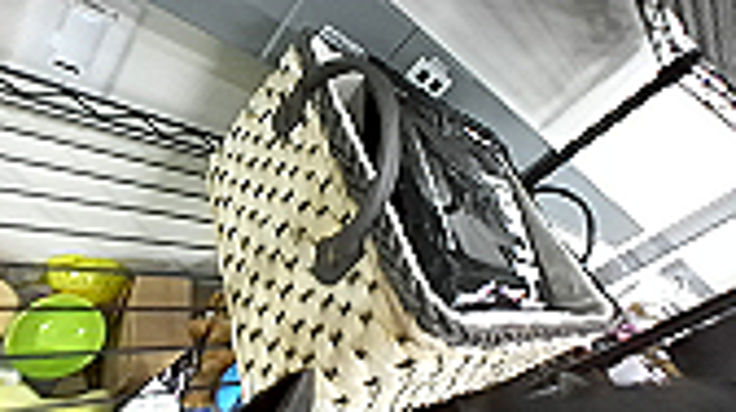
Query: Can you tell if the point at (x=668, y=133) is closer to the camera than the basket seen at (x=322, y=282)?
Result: no
